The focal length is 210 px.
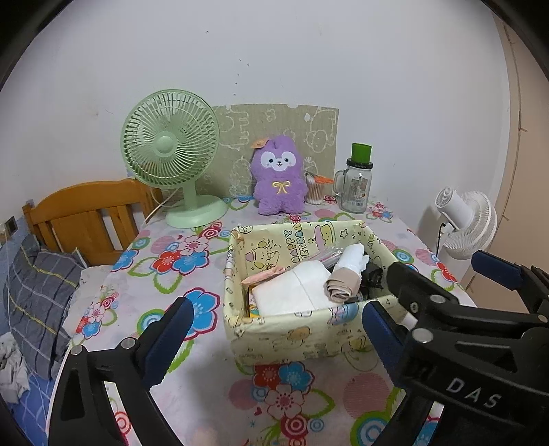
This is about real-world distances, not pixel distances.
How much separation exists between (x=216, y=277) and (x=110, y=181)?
1.856ft

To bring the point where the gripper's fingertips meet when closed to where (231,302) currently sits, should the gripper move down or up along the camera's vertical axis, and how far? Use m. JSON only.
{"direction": "down", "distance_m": 0.020}

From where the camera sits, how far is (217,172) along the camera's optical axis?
59.6 centimetres

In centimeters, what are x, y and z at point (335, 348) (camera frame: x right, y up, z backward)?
(6.4, -11.7, -20.1)

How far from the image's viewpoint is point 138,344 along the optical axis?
0.06 metres

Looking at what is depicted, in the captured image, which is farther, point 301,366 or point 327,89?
point 327,89

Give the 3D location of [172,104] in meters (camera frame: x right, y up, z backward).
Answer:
(-0.197, 0.254, -0.302)

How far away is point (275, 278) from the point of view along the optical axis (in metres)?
0.23

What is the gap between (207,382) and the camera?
0.19m

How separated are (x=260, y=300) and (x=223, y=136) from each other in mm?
502

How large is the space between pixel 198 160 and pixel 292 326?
0.36 m

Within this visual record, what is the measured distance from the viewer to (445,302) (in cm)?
6.3

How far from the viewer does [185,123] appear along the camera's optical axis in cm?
32.8

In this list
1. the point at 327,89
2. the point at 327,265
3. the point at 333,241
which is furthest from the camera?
the point at 327,89

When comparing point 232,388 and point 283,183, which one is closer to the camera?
point 232,388

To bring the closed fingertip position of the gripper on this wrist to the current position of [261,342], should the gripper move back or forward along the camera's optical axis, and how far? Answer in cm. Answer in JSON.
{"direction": "forward", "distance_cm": 3.7}

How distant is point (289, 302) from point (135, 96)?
0.70m

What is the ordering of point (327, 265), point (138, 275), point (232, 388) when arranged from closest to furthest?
point (232, 388) → point (327, 265) → point (138, 275)

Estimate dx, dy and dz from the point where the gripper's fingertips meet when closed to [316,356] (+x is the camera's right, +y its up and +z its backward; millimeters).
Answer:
(45, -96, -78)

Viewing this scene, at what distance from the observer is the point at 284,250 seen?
299 mm

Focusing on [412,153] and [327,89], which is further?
[412,153]

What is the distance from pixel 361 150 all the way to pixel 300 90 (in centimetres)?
24.8

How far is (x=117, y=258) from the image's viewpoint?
0.68m

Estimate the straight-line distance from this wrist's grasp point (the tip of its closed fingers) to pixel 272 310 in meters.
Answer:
0.08

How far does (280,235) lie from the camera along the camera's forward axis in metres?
0.29

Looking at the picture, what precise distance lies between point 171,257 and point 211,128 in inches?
10.48

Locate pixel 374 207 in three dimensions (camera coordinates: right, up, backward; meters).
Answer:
(0.292, 0.096, -0.582)
